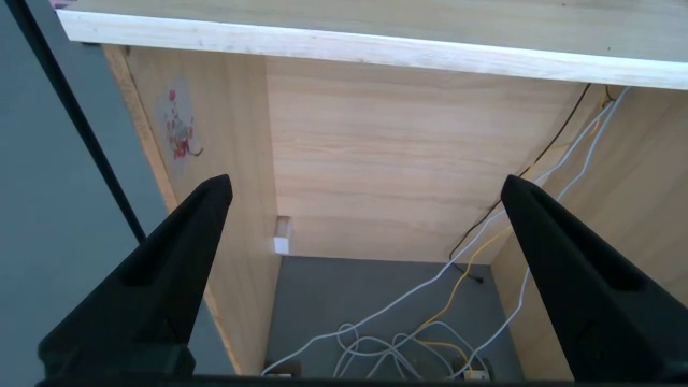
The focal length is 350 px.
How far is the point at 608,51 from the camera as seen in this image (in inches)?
9.35

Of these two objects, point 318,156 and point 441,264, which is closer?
point 318,156

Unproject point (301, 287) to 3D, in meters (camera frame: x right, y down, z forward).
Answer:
(-0.132, 0.273, 1.136)

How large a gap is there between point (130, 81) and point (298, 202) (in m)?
0.728

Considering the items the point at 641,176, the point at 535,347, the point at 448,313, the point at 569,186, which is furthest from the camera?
the point at 448,313

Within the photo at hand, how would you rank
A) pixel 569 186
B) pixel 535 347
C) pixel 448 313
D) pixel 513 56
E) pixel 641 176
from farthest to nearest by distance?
pixel 448 313
pixel 535 347
pixel 569 186
pixel 641 176
pixel 513 56

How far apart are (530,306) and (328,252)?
0.633 metres

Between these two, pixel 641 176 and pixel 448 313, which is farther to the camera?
pixel 448 313

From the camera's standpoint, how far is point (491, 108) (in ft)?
2.594

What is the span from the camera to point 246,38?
22.5 cm

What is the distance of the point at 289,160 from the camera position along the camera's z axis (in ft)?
2.931

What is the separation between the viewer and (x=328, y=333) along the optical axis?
1.052m

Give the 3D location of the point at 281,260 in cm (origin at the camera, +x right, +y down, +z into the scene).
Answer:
(-20.3, 19.2, 116.8)

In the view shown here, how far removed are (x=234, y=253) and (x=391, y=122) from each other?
454 mm

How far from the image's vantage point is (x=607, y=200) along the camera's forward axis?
76.1cm

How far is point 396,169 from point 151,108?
0.678 meters

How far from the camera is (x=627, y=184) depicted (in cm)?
71.6

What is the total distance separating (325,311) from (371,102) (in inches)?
25.74

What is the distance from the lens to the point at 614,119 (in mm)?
744

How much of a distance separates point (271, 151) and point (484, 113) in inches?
19.88

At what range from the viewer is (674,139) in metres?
0.629

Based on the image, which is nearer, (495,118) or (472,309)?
(495,118)

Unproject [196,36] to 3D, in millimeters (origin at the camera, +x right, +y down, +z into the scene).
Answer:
(-95, -108, 226)
